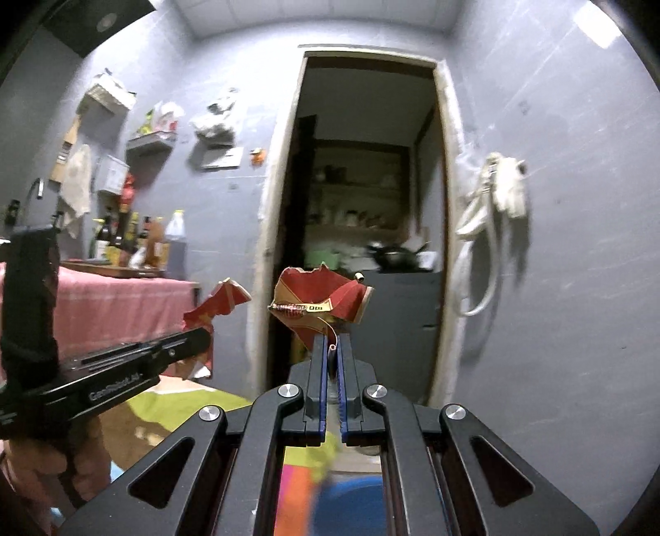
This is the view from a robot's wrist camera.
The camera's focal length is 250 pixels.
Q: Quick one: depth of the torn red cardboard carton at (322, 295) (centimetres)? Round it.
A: 13
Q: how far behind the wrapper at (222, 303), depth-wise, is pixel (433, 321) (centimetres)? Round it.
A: 101
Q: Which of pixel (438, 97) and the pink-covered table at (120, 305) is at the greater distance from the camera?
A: pixel (438, 97)
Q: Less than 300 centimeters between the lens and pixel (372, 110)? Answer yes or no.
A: yes
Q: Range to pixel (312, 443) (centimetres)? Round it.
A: 7
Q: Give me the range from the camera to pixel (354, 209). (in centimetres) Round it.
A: 215
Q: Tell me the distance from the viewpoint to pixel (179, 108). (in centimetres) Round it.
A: 92
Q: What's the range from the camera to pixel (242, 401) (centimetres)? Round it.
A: 49
